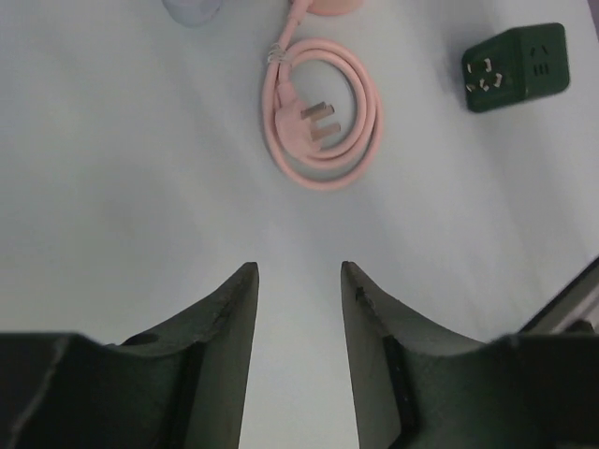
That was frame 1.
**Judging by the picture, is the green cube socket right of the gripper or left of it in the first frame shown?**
right

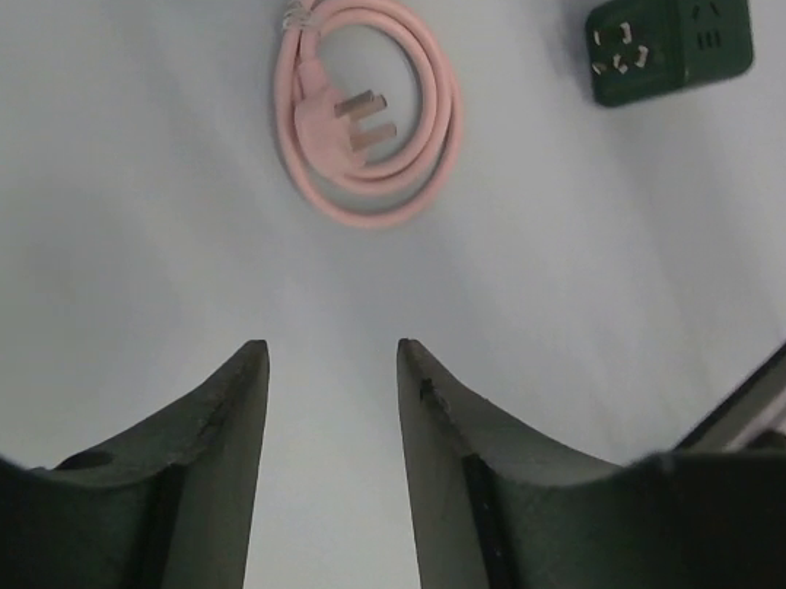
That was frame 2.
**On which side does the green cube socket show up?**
right

